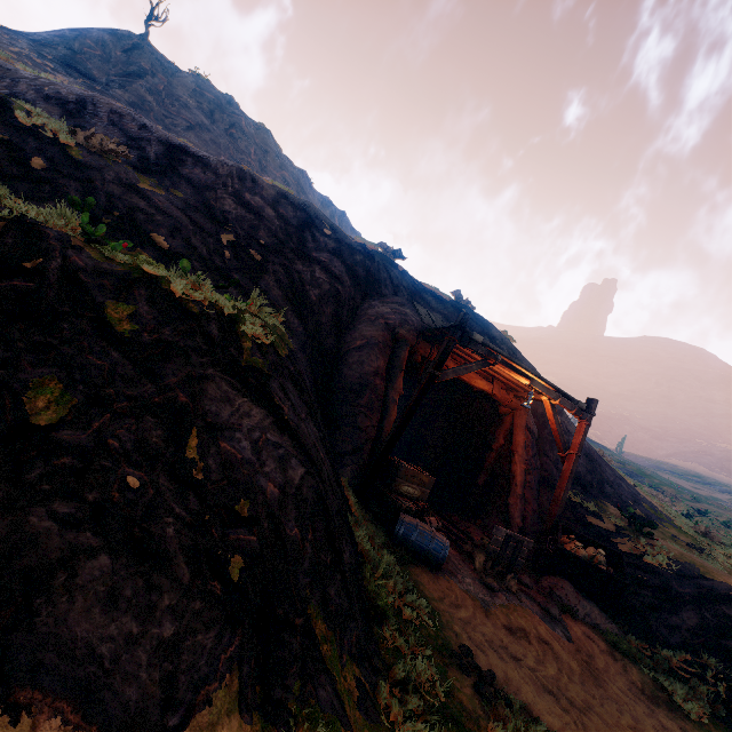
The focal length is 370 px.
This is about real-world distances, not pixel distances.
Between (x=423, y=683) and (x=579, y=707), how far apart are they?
282 cm

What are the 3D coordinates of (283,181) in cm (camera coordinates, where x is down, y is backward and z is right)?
(-1755, -3478, -788)

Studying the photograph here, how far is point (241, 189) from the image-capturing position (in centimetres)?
1184

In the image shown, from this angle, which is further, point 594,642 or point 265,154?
point 265,154

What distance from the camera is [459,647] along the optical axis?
4664mm

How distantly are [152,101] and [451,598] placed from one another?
1395 inches

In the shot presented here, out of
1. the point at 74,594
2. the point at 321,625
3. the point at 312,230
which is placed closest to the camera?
the point at 74,594

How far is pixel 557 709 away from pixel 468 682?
1.41m

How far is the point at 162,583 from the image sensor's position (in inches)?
87.1

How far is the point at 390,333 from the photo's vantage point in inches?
413

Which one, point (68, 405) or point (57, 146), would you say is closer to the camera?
point (68, 405)

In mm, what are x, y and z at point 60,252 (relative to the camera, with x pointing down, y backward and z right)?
(-1178, -3789, -3167)

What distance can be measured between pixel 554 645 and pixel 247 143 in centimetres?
3809

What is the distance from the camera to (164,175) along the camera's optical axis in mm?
10586

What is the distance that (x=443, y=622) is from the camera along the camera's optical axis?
5.09 m

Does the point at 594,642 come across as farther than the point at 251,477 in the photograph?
Yes

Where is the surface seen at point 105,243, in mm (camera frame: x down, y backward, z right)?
(-1542, -4590, -3263)

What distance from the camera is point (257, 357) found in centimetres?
473

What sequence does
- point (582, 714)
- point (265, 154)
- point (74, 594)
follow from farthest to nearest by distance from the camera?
1. point (265, 154)
2. point (582, 714)
3. point (74, 594)

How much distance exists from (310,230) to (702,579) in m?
14.3

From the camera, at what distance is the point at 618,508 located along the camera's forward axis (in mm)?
11305

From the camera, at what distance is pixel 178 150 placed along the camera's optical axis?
1207cm

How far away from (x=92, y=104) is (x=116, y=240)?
30.8 ft
